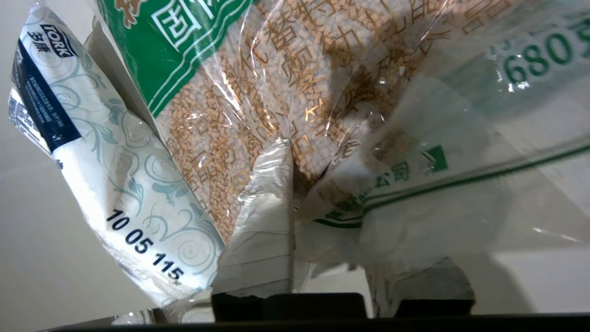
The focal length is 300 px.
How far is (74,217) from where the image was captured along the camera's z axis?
0.272m
